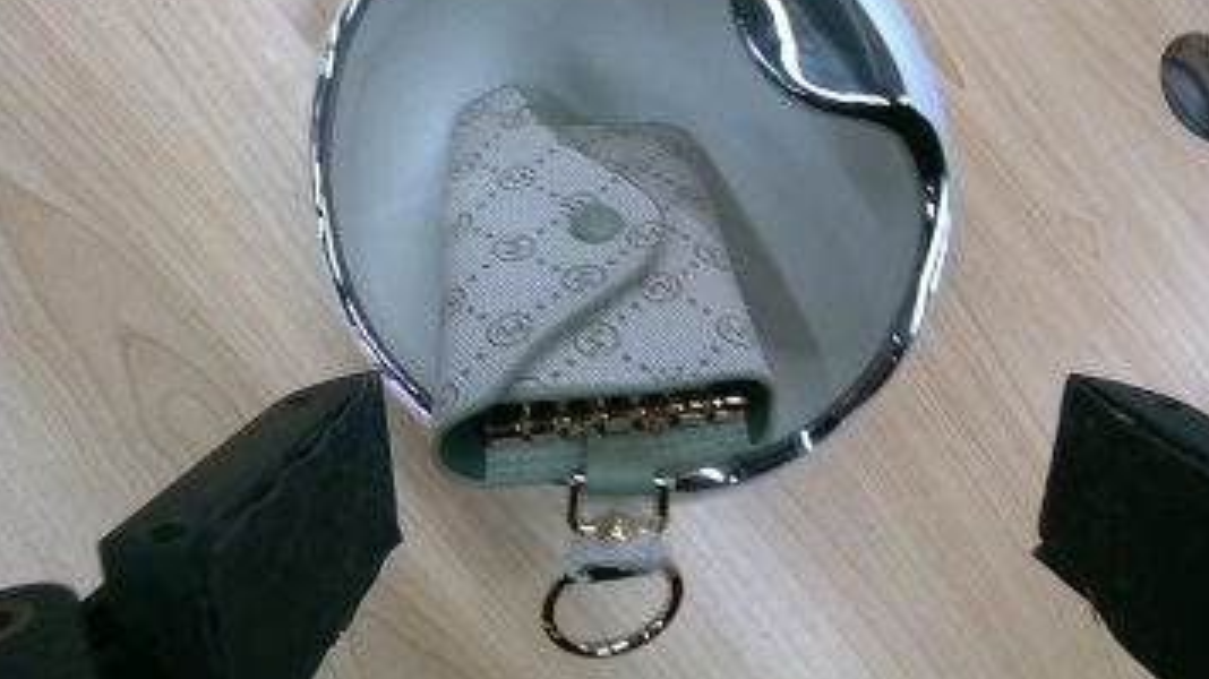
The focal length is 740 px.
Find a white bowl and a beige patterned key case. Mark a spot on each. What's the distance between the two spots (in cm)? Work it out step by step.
White bowl: at (395, 66), depth ≈ 16.9 cm
Beige patterned key case: at (599, 314), depth ≈ 14.1 cm
Difference in the image plane ≈ 7.6 cm
Depth difference = 16.9 − 14.1 = 2.8 cm
Total distance = √(difference in the image plane² + depth difference²) = √(7.6² + 2.8²) = 8.1 cm
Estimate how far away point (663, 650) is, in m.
0.220
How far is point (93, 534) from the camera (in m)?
0.192
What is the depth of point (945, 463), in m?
0.251
